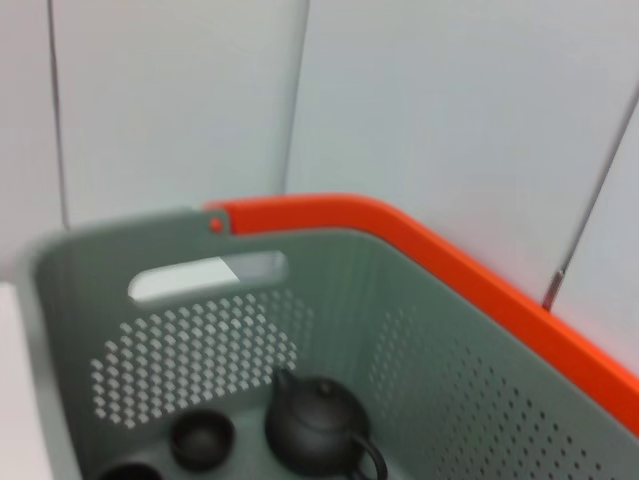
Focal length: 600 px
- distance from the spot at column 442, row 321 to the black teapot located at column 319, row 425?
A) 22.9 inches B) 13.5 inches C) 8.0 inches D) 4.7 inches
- D
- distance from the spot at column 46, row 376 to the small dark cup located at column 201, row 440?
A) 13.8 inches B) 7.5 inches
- B
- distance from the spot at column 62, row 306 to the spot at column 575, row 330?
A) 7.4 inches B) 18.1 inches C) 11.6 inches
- C
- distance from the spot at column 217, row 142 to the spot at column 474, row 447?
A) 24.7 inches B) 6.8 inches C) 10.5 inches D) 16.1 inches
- D
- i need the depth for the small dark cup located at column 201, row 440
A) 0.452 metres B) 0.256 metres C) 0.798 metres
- A
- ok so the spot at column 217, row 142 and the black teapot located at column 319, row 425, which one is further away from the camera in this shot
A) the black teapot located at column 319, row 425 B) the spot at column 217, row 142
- B
